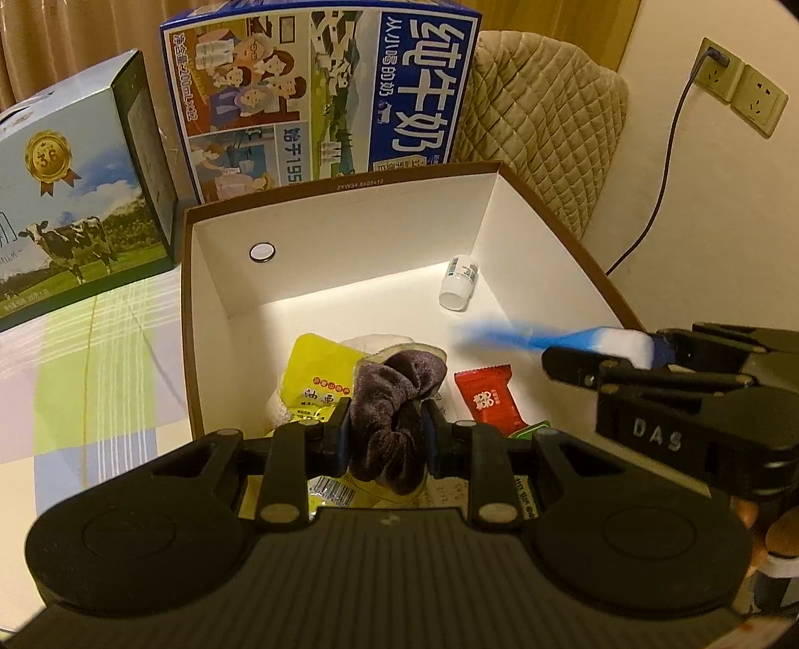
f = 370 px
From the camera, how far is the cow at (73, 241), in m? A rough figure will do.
About 0.24 metres.
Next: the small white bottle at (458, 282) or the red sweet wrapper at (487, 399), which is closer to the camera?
The red sweet wrapper, by the look of it.
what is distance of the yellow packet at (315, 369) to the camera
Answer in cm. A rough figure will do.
About 19 centimetres.
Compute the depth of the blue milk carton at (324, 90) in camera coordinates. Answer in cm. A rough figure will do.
Approximately 29 centimetres.
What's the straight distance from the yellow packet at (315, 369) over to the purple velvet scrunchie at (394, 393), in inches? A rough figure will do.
My estimate is 3 inches.
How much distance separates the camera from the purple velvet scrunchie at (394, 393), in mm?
Roughly 135 millimetres.
